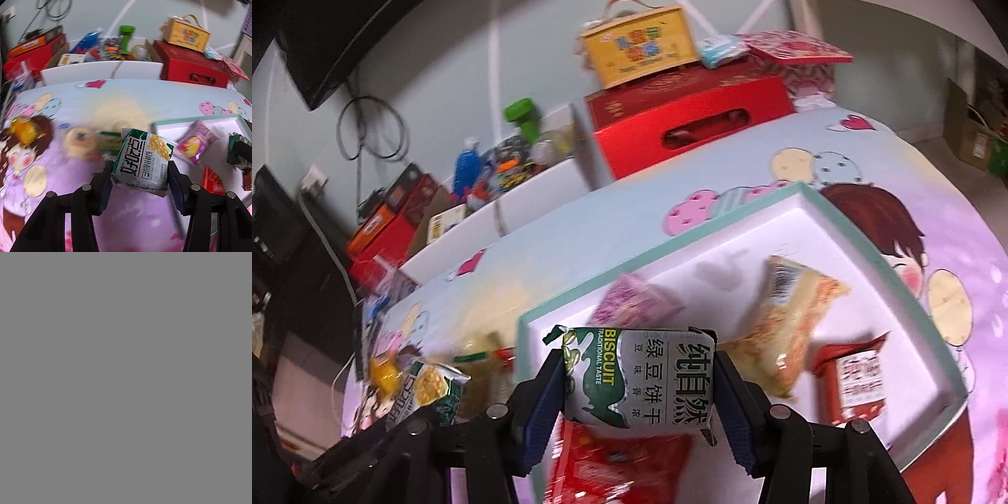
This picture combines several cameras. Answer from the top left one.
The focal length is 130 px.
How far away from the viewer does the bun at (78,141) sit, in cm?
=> Around 18.8 centimetres.
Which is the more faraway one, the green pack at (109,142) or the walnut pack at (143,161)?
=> Probably the green pack.
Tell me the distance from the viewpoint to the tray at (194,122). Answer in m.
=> Approximately 0.256 metres.
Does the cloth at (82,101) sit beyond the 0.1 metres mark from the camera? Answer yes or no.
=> yes
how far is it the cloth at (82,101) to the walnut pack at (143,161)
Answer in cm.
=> 23.8 centimetres or so.
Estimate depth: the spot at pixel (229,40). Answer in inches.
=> That's 17.9 inches.
